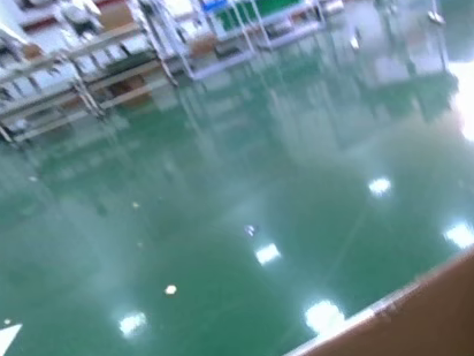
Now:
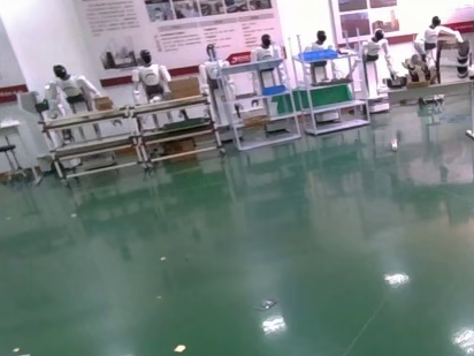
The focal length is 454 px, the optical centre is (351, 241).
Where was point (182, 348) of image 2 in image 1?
[173, 289]
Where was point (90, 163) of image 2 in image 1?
[37, 121]
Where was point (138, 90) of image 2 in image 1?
[66, 30]
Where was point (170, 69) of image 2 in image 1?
[95, 0]
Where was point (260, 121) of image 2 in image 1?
[208, 43]
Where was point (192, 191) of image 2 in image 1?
[152, 132]
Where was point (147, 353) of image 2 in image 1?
[144, 301]
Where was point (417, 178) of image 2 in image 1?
[383, 76]
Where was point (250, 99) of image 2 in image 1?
[191, 20]
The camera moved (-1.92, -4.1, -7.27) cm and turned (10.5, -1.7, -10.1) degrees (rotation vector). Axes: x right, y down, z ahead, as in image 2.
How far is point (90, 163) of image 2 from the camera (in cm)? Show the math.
Match in image 1: (37, 121)
Lens distortion: too large to triangulate
Estimated depth ~ 628.7 cm
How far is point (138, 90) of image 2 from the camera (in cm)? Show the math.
Match in image 1: (66, 30)
Lens distortion: small
Corrected for the turn = (66, 30) rotated by (-10.5, 1.7, 10.1) degrees = (134, 86)
Parallax in x = 134 - 138 = -4 px, too small to triangulate
Estimated depth ~ 632.6 cm
